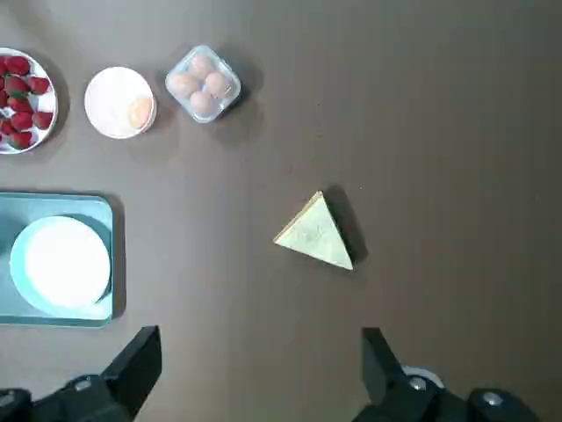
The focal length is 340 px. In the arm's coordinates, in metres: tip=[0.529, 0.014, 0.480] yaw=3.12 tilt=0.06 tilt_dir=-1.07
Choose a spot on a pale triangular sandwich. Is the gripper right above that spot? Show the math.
Pale triangular sandwich: at (313, 235)
Going straight down, the gripper lands at: (286, 226)
Error right in the image ~ 0.046 m
Error up in the image ~ -0.011 m
Image right, in the arm's axes = (cos(yaw), sin(yaw)) = (cos(3.12), sin(3.12)) = (-1.000, 0.022)
Image up, in the arm's axes = (-sin(yaw), cos(yaw)) = (-0.022, -1.000)
Move = error right * image right + error up * image up = 0.046 * (-1.000, 0.022) + (-0.011) * (-0.022, -1.000) = (-0.046, 0.012) m
Goal = tip + move = (0.529, 0.014) + (-0.046, 0.012) = (0.483, 0.026) m
Distance to move = sqrt((-0.046)**2 + 0.012**2) = 0.048 m
Lined up (within 0.02 m)? 0.048 >= 0.02, so no
